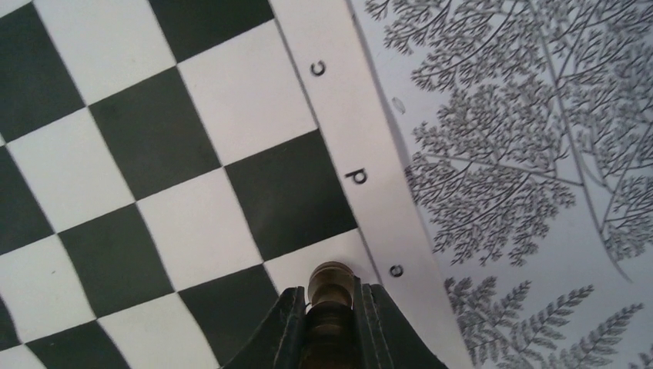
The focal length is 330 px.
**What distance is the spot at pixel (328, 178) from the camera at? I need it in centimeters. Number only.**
11.3

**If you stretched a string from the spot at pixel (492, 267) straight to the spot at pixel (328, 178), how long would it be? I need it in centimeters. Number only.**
6.6

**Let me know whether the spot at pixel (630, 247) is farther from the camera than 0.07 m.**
Yes.

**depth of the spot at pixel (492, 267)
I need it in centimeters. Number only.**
11.6

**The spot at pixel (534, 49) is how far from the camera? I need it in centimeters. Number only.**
10.1

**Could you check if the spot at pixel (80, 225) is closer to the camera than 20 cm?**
Yes.

